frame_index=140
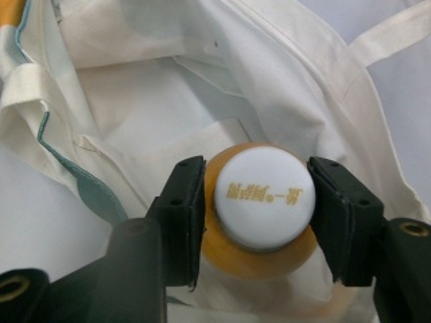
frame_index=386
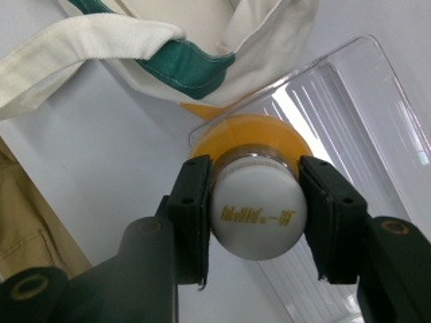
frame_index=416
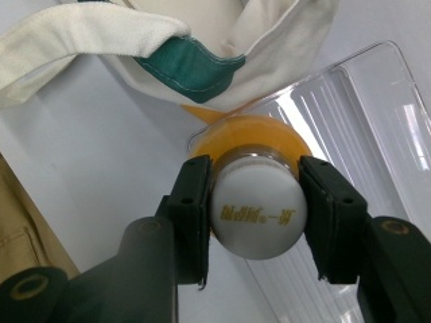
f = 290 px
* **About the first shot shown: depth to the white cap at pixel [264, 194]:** 8.7 centimeters
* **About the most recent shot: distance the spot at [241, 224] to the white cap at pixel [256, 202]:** 0.8 centimeters
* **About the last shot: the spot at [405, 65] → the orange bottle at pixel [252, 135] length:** 22.6 centimeters
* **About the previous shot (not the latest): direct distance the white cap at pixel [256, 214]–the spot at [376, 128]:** 25.3 centimeters
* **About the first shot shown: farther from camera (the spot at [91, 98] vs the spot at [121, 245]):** the spot at [91, 98]
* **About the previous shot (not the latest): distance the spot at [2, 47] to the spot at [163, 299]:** 34.0 centimeters
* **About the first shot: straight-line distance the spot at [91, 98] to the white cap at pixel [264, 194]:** 23.0 centimeters
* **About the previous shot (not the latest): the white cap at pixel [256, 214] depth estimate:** 8.6 centimeters
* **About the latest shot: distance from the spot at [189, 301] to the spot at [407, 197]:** 24.0 centimeters
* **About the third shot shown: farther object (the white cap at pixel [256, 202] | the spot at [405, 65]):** the spot at [405, 65]
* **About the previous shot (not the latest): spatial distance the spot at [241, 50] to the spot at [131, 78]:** 10.6 centimeters
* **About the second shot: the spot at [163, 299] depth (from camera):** 5.1 centimeters
